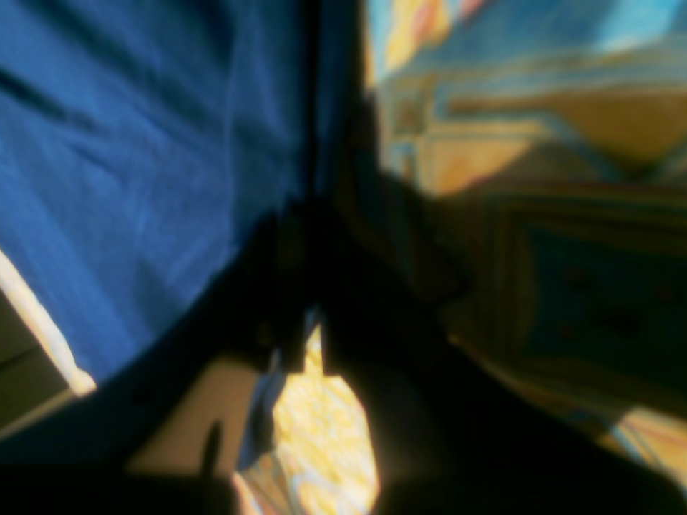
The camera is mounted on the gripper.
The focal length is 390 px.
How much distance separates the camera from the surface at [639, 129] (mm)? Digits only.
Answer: 65
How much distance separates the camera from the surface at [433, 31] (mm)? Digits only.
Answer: 75
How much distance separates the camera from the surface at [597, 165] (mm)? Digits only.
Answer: 70
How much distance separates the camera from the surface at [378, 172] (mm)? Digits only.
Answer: 95
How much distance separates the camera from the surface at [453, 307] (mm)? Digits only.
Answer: 100
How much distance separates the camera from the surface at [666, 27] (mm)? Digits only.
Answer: 58
